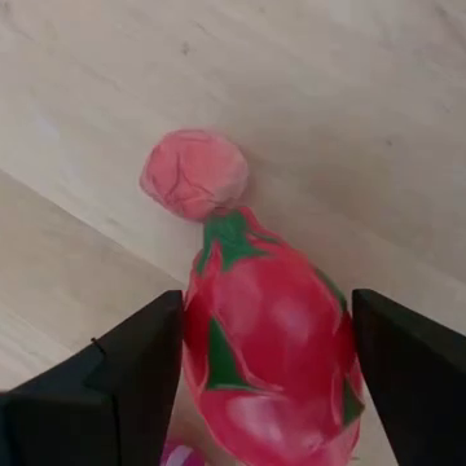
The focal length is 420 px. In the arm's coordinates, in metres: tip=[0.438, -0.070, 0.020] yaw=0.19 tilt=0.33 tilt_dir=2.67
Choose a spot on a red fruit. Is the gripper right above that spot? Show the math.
Red fruit: at (272, 370)
Spot straight below the gripper: (267, 307)
Error right in the picture ≈ 0.005 m
Error up in the picture ≈ -0.008 m
Picture right, in the arm's axes = (cos(yaw), sin(yaw)) = (cos(0.19), sin(0.19)) = (0.982, 0.189)
Picture up, in the arm's axes = (-sin(yaw), cos(yaw)) = (-0.189, 0.982)
Move = error right × picture right + error up × picture up = 0.005 × (0.982, 0.189) + (-0.008) × (-0.189, 0.982) = (0.006, -0.007) m
New position = tip + move = (0.438, -0.070) + (0.006, -0.007) = (0.444, -0.077) m
Distance to move = √(0.006² + (-0.007)²) = 0.009 m
Lined up (within 0.02 m)? 0.009 < 0.02, so yes
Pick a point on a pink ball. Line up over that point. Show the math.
Pink ball: at (194, 174)
Spot straight below the gripper: (267, 307)
Error right in the picture ≈ -0.021 m
Error up in the picture ≈ 0.034 m
Picture right, in the arm's axes = (cos(yaw), sin(yaw)) = (cos(0.19), sin(0.19)) = (0.982, 0.189)
Picture up, in the arm's axes = (-sin(yaw), cos(yaw)) = (-0.189, 0.982)
Move = error right × picture right + error up × picture up = -0.021 × (0.982, 0.189) + 0.034 × (-0.189, 0.982) = (-0.027, 0.029) m
New position = tip + move = (0.438, -0.070) + (-0.027, 0.029) = (0.411, -0.041) m
Distance to move = √((-0.027)² + 0.029²) = 0.040 m
Lined up before the move (within 0.02 m)? 0.040 ≥ 0.02, so no
